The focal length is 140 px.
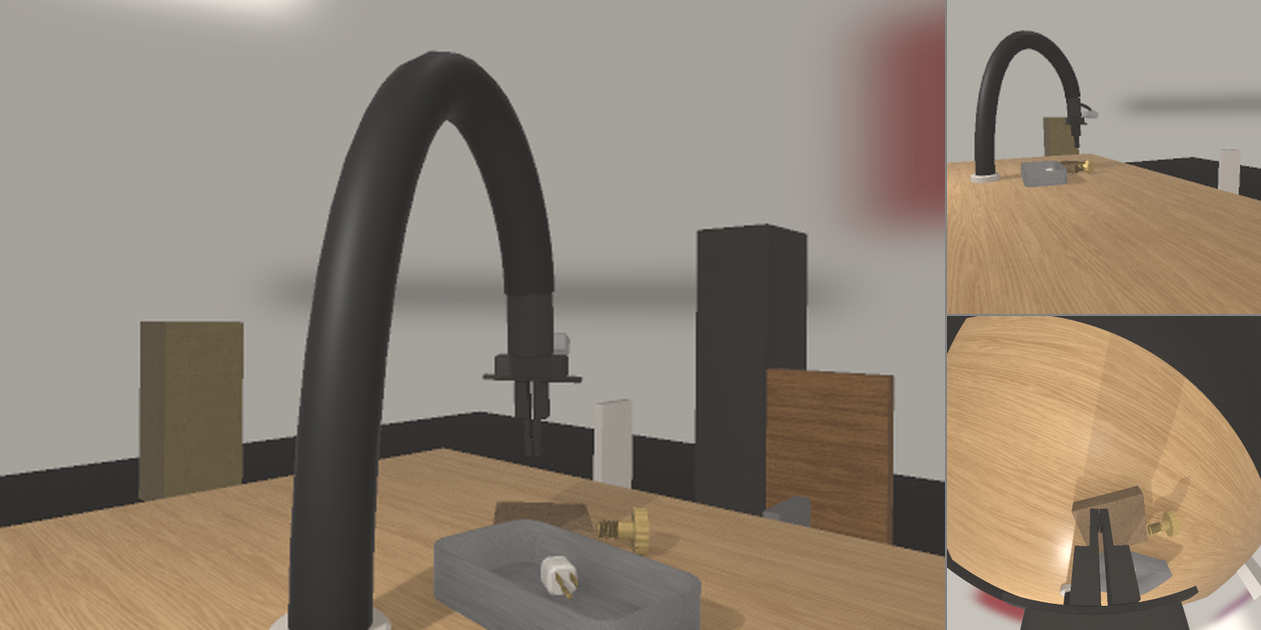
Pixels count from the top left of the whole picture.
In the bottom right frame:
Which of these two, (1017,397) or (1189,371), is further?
(1189,371)

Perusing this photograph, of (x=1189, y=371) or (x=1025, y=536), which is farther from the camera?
(x=1189, y=371)

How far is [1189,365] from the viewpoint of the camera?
2.599 ft

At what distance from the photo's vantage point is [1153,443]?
205 millimetres

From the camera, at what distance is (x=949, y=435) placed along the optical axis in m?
0.15

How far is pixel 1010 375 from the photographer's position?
0.14 m

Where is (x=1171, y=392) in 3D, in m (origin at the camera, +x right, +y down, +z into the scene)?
(0.105, -0.119, 0.180)

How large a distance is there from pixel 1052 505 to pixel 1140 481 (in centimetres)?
15.0

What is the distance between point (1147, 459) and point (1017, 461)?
0.648 ft

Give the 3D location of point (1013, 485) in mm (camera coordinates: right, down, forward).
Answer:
(-148, 20, 205)

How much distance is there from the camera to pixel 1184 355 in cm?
75.8

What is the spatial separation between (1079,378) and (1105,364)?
0.134 feet

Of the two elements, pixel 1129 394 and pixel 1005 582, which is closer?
pixel 1129 394

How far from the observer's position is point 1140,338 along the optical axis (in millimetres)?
704

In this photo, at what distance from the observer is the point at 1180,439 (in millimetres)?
206

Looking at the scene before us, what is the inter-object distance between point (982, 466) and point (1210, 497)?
0.46 m

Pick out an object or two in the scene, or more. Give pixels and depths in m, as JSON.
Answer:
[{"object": "bolt", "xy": [1166, 524], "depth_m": 0.226}, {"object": "box", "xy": [1120, 516], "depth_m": 0.211}]

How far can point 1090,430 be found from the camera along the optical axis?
0.19 meters
